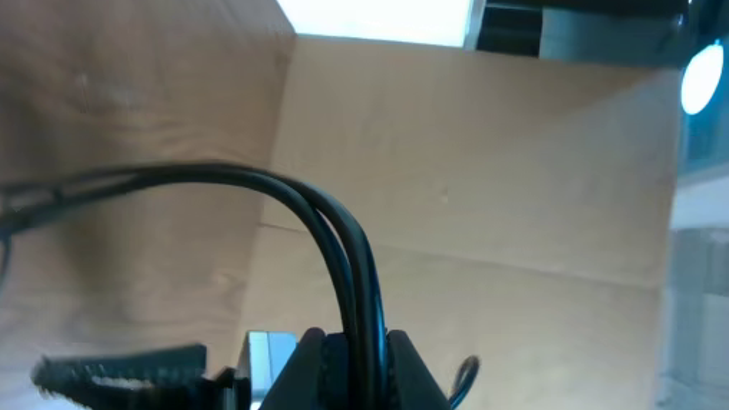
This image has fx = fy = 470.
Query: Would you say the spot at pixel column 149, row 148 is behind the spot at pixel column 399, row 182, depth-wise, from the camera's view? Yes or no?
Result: No
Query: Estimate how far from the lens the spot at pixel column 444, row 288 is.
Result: 89.6 cm
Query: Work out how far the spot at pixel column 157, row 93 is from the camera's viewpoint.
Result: 55.4 cm
